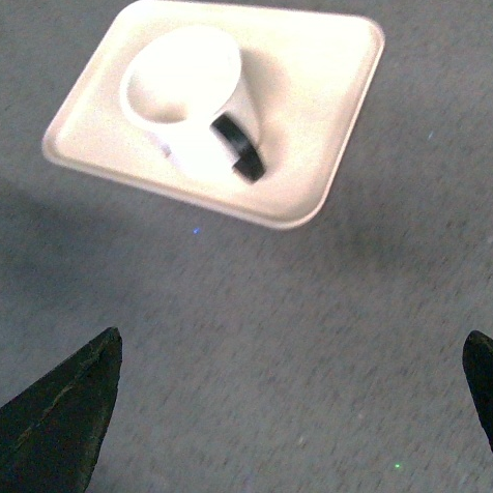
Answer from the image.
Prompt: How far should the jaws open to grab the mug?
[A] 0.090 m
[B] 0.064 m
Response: [A]

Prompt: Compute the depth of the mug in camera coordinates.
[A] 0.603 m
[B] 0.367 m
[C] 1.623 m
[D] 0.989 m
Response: [B]

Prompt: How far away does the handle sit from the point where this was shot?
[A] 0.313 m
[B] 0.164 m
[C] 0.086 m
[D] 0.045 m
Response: [A]

